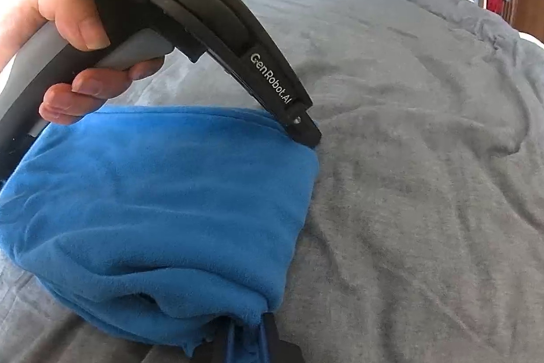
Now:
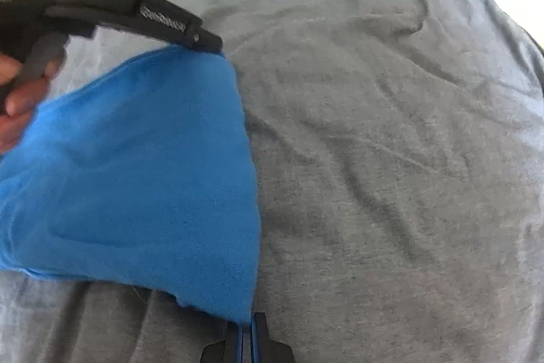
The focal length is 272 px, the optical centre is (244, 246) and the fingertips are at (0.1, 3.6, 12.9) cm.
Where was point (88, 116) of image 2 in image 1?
[149, 142]
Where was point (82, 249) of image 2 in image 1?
[90, 280]
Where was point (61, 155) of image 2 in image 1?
[104, 174]
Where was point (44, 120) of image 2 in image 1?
[104, 125]
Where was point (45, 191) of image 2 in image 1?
[75, 206]
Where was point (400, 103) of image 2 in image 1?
[473, 244]
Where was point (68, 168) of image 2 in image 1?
[106, 192]
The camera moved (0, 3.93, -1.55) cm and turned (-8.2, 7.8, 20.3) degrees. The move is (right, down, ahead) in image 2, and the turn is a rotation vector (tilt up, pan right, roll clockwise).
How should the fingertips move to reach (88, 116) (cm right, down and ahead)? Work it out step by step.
Match in image 1: (149, 142)
Lens distortion: too large to triangulate
Estimated depth: about 16.4 cm
Right of the camera: about -11.8 cm
Down from the camera: about -9.9 cm
From the fingertips = (right, down, depth) - fingertips = (-11.8, -9.9, 16.4) - (0.1, 3.6, 12.9) = (-11.9, -13.5, 3.5) cm
Would the fingertips close on that exact spot? no
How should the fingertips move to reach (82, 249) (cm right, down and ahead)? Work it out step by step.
Match in image 1: (90, 280)
Lens distortion: too large to triangulate
Estimated depth: about 13.5 cm
Right of the camera: about -9.2 cm
Down from the camera: about 0.2 cm
From the fingertips = (right, down, depth) - fingertips = (-9.2, 0.2, 13.5) - (0.1, 3.6, 12.9) = (-9.3, -3.4, 0.6) cm
Would the fingertips close on that exact spot? no
